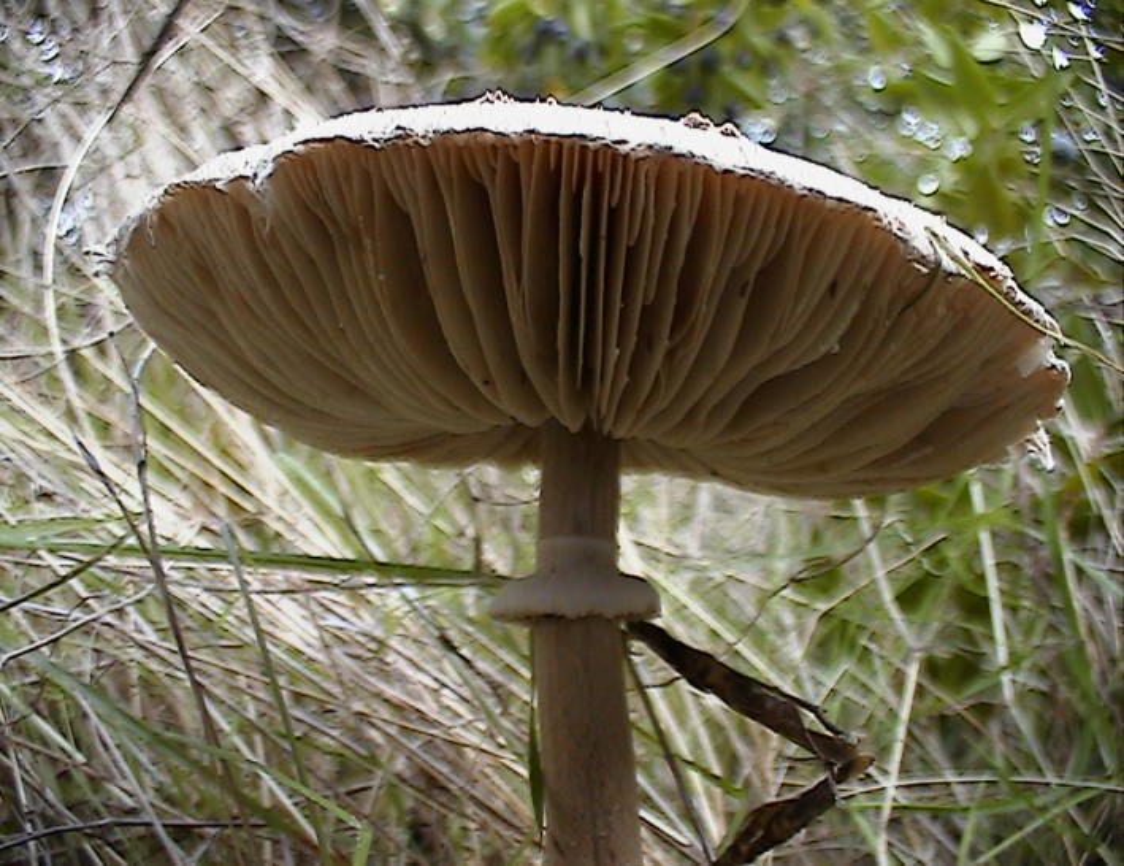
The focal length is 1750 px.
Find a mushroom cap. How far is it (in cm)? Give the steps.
Location: (585, 303)
Edge pixels: (118, 240), (1061, 367)
Size in pixels = sqrt((1061 - 118)**2 + (367 - 240)**2) = 952 px
True size ~ 12.9 cm
Depth = focal length * true size / size in pixels = 1750 * 12.9 / 952 = 23.7 cm
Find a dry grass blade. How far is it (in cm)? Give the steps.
Location: (749, 697)
Edge pixels: (628, 625), (856, 758)
Size in pixels = sqrt((856 - 628)**2 + (758 - 625)**2) = 264 px
True size ~ 4.2 cm
Depth = focal length * true size / size in pixels = 1750 * 4.2 / 264 = 27.8 cm
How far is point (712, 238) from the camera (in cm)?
22.1
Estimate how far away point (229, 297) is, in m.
0.246
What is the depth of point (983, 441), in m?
0.273
